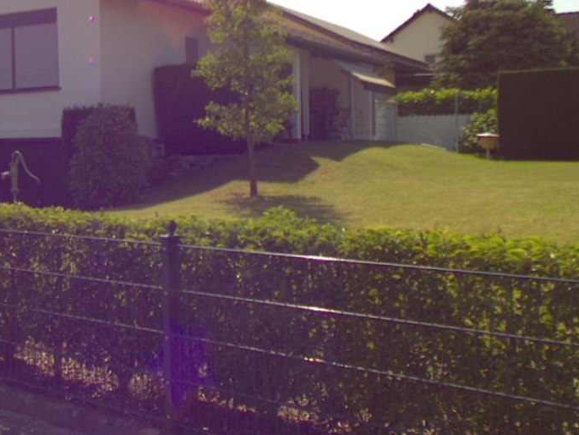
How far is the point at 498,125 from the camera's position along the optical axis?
28617 mm

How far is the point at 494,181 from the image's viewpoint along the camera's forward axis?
1711 centimetres

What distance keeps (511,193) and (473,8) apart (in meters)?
22.8

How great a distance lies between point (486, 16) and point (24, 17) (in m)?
21.5

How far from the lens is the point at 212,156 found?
18157 mm

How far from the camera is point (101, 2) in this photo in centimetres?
1618

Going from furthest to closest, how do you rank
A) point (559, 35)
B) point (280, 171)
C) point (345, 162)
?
point (559, 35) > point (345, 162) > point (280, 171)

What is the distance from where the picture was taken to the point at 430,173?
1837 centimetres

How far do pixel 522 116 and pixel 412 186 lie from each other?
12961mm

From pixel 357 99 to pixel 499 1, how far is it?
1109 centimetres

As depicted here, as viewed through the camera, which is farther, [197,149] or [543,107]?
[543,107]

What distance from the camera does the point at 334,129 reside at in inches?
1072

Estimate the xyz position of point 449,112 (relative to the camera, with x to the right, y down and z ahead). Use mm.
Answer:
(5149, -3465, 30067)

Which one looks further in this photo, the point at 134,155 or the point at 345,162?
the point at 345,162

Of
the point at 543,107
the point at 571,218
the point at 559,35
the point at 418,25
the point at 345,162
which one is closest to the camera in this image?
the point at 571,218

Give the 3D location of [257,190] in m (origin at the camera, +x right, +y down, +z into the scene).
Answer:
(-0.57, -0.44, 14.87)

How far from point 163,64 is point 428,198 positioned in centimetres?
790

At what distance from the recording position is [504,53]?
33623 mm

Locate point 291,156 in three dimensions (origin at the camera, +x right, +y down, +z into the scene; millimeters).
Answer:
(-2, -1208, 17767)

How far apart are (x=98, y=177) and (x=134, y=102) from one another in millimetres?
4481

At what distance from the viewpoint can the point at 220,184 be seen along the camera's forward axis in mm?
15959

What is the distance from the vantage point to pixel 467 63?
111 ft
